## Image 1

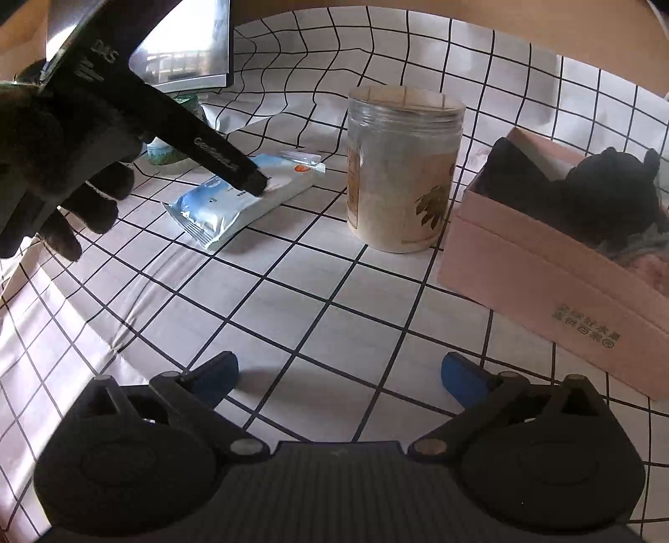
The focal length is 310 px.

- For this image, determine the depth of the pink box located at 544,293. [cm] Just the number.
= 14
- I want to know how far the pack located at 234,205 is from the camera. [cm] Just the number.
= 24
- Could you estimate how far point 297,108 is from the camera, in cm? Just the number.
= 33
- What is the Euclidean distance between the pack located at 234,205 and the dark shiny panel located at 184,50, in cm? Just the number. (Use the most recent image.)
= 25
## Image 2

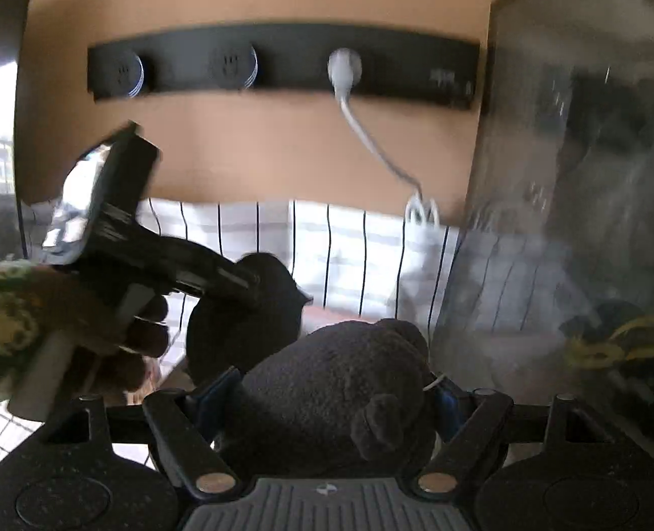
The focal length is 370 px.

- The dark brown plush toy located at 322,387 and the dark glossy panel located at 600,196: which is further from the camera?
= dark glossy panel
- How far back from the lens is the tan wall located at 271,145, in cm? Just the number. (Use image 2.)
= 43
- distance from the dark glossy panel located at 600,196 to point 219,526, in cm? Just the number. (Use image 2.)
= 21
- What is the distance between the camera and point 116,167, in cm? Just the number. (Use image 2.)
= 18
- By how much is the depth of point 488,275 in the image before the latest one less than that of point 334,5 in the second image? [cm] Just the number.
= 17
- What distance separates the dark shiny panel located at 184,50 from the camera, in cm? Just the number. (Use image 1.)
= 27
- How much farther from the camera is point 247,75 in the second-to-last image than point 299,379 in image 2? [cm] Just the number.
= 26
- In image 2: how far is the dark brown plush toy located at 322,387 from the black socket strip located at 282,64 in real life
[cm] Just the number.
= 36
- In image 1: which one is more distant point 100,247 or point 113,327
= point 100,247
